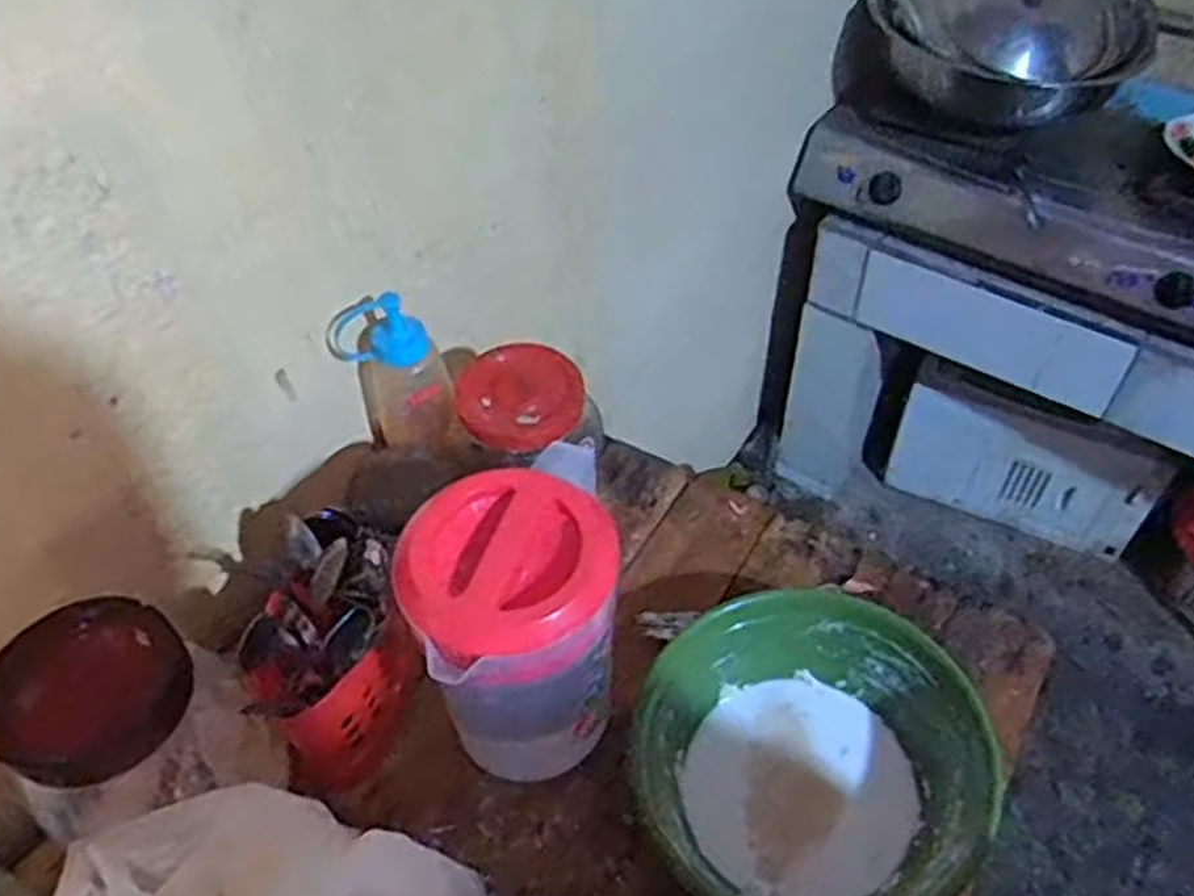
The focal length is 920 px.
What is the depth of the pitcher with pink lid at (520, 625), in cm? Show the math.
Opposite edges: (511, 467), (511, 783)
Real span ≈ 21.3 cm
Span in the image = 783 − 467 = 316 px
Depth = focal length × real span / span in the image = 920 × 21.3 / 316 = 62.0 cm
